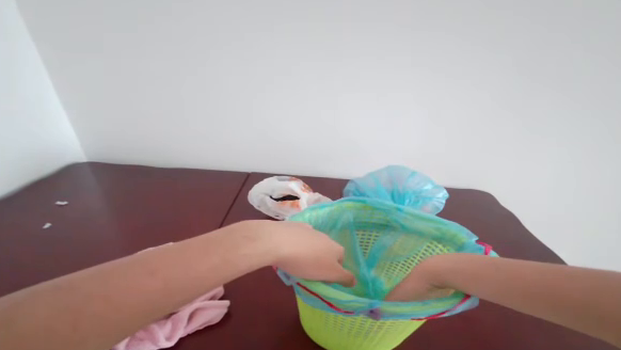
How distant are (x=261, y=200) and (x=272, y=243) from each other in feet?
1.606

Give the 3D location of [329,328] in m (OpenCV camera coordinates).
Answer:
(0.026, 0.302, 0.449)

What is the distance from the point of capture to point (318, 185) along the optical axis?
1149mm

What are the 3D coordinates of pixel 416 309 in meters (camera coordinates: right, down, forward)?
(0.103, 0.174, 0.294)

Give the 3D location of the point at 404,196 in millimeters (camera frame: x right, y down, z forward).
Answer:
(205, 63, 709)

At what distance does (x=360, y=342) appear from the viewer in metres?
0.439

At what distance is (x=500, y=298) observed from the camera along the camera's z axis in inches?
11.30

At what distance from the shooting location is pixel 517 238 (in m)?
0.866

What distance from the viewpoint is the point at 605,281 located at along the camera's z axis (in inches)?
8.86

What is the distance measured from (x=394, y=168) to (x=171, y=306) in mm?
653

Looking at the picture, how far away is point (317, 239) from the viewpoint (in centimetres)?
35.0

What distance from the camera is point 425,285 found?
336 mm

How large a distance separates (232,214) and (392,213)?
1.552 ft

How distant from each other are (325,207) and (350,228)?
0.057m

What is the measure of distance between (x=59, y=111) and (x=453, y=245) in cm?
115.0

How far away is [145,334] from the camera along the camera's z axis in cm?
43.4

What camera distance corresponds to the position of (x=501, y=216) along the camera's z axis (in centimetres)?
97.1
